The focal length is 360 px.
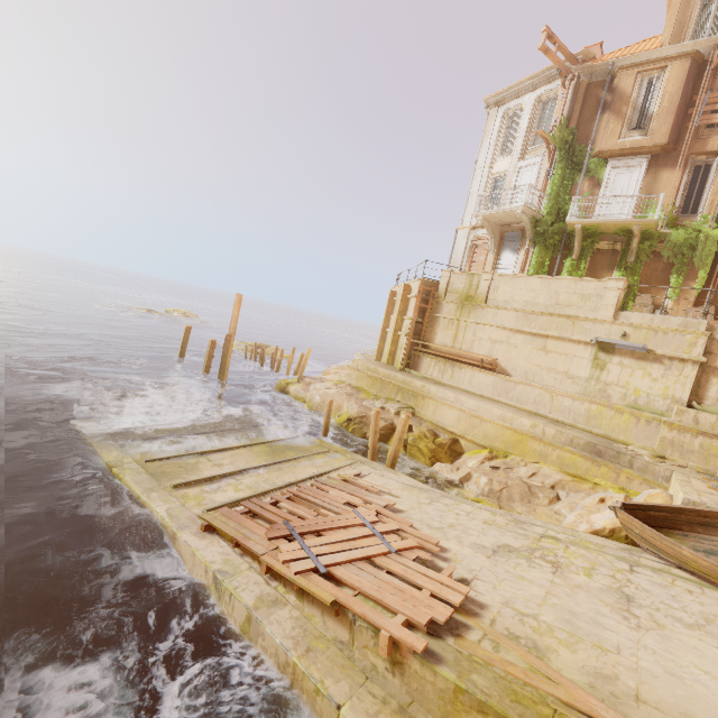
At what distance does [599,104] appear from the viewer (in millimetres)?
18594

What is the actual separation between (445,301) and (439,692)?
636 inches

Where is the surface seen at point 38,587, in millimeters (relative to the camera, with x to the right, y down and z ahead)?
(-5778, 4119, 6477)

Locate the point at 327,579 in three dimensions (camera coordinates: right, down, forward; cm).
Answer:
(-54, 371, 604)

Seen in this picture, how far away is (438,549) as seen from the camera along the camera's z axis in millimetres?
7082

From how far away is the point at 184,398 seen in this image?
56.2ft

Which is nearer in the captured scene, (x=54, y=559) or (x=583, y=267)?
(x=54, y=559)

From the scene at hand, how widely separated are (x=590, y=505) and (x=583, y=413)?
4726 mm

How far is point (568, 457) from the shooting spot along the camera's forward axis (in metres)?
11.9

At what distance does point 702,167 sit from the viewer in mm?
16359

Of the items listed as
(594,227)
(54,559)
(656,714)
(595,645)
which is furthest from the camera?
(594,227)

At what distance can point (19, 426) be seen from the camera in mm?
12375

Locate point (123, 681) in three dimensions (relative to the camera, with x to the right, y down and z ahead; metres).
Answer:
(-3.43, 4.71, 5.25)

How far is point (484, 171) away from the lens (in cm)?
2369

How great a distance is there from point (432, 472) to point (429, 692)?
977 centimetres

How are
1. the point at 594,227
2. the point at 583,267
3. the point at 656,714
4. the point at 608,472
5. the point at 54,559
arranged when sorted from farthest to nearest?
the point at 583,267 → the point at 594,227 → the point at 608,472 → the point at 54,559 → the point at 656,714

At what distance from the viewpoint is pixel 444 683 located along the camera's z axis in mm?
4395

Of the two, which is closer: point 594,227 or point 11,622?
point 11,622

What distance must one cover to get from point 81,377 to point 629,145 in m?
29.9

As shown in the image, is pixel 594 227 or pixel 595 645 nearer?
pixel 595 645

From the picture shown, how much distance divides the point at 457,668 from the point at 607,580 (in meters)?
4.04

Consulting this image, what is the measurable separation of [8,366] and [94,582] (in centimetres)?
1756

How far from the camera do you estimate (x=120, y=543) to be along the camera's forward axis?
7598 millimetres
